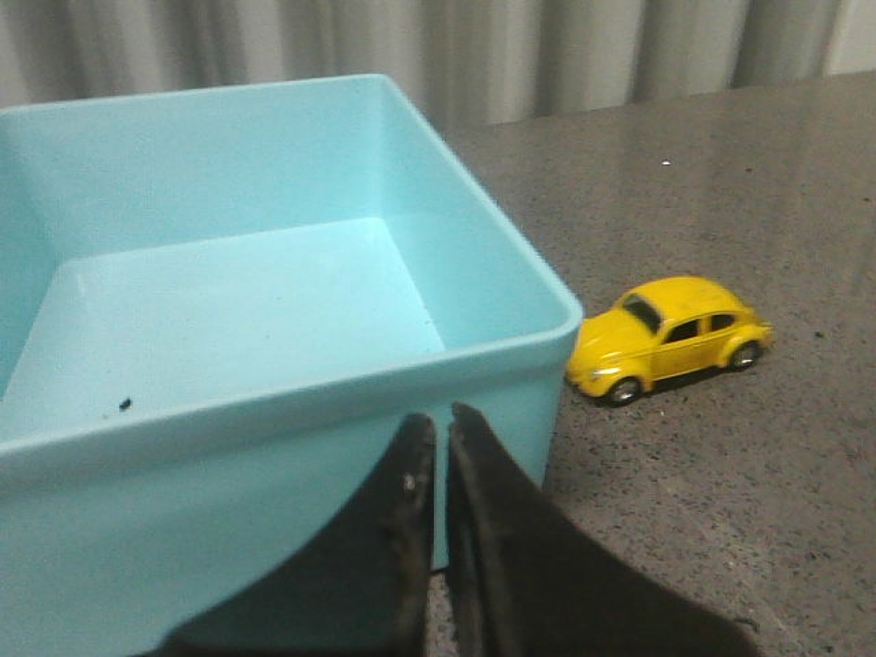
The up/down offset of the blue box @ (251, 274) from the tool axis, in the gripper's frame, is 6.4 cm down.
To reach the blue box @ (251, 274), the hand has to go left.
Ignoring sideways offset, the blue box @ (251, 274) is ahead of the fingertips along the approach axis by 31.4 cm.
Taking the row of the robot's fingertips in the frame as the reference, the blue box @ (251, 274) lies above it.
